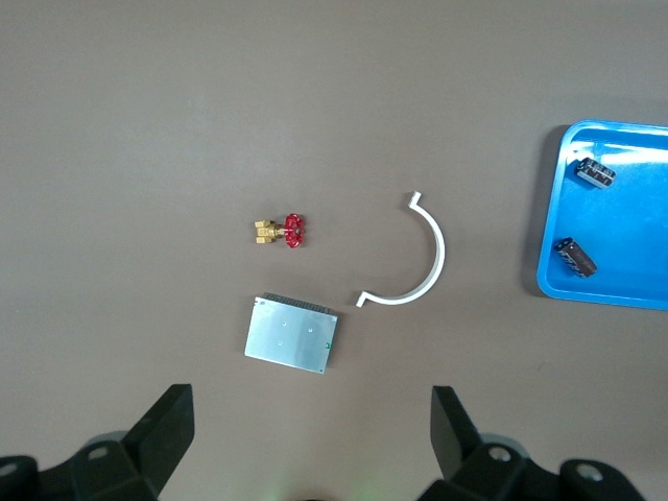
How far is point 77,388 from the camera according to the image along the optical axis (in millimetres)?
700

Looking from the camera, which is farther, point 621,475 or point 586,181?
point 586,181

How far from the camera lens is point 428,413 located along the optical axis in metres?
0.68

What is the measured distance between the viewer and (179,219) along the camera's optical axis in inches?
25.42

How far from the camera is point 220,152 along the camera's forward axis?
0.63 metres

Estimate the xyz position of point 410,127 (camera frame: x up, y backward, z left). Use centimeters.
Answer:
(19.1, -60.7, -11.0)

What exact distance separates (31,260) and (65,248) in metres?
0.06

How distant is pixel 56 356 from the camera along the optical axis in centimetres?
69.2

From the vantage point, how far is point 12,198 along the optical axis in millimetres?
651

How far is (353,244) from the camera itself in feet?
2.10

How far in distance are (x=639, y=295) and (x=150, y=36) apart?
844mm

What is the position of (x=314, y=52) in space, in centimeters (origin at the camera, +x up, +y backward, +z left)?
(30.0, -59.6, 3.4)

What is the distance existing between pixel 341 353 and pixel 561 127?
484mm

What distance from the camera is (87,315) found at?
2.225 ft

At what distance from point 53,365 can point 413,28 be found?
0.81 meters

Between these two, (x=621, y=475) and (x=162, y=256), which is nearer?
(x=621, y=475)

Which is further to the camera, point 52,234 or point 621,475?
point 52,234
